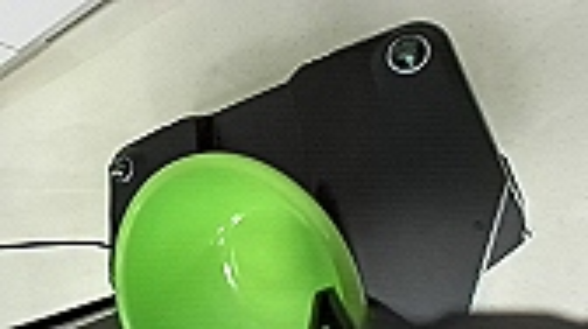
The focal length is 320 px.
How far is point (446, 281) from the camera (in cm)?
35.5
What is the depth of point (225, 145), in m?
0.583
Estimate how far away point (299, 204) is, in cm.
14.6
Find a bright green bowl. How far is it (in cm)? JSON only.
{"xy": [236, 250], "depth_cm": 17.4}
